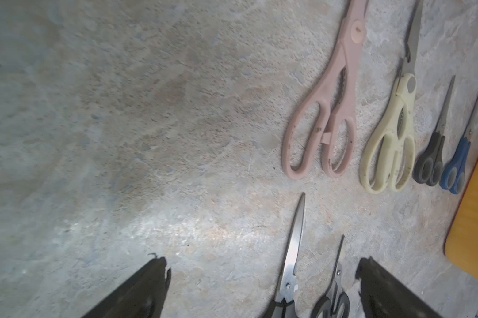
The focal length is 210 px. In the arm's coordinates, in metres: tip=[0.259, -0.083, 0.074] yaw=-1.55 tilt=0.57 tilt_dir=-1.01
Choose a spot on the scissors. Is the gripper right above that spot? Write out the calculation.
Scissors: pixel (346, 55)
Going straight down, the gripper lands at: (222, 208)
Offset right in the image ~ 0.104 m
Offset up in the image ~ 0.107 m
Image right, in the arm's axes = (cos(yaw), sin(yaw)) = (cos(-1.55), sin(-1.55)) = (0.021, -1.000)
Image up, in the arm's axes = (-sin(yaw), cos(yaw)) = (1.000, 0.021)
Move = offset right * image right + offset up * image up = 0.104 * (0.021, -1.000) + 0.107 * (1.000, 0.021) = (0.109, -0.102) m
New position = tip + move = (0.259, -0.083) + (0.109, -0.102) = (0.368, -0.185) m
Length of the move = sqrt(0.109**2 + (-0.102)**2) = 0.149 m
Lined up (within 0.02 m)? 0.149 >= 0.02, so no
